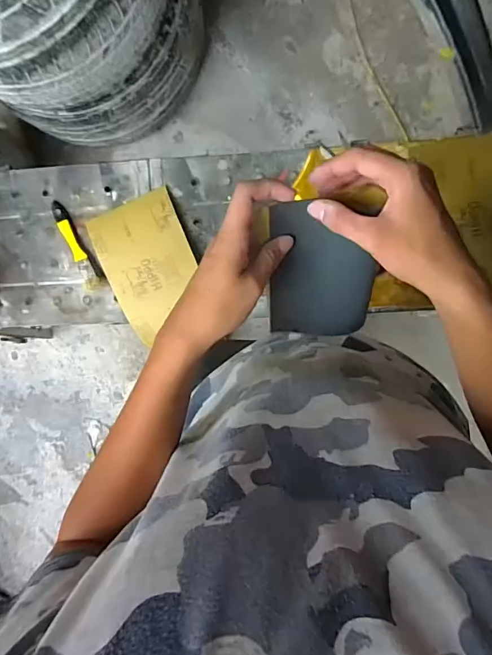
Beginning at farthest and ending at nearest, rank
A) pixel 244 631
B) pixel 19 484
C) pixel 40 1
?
pixel 19 484, pixel 40 1, pixel 244 631

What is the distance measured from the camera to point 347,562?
0.666 ft

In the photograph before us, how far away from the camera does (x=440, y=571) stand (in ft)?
0.639

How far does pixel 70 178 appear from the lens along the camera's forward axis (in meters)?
0.669

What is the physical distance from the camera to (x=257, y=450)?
295mm

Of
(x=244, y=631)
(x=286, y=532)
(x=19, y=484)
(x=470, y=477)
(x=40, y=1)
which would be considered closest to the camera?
(x=244, y=631)

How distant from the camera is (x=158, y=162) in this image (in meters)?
0.655

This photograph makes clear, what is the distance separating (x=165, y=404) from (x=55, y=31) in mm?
783

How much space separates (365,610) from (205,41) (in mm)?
1417

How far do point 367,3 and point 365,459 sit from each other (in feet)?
4.572

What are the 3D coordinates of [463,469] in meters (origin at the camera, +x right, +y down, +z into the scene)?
(0.130, 0.085, 0.258)

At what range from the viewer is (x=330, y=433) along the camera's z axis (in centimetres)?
30.7

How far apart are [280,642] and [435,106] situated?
139.7cm

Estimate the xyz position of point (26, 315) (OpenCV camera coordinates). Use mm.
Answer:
(-356, -20, 702)

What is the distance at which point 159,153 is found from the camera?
131.2cm

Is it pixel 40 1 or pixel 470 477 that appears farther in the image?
pixel 40 1

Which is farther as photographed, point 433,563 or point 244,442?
point 244,442

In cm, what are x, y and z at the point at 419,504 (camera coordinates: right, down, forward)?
(9.3, 9.5, 23.2)

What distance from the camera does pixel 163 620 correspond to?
0.185 m

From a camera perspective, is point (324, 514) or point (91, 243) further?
point (91, 243)

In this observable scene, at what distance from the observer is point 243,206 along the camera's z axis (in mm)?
329

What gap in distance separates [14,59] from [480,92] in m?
0.882

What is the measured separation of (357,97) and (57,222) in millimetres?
987
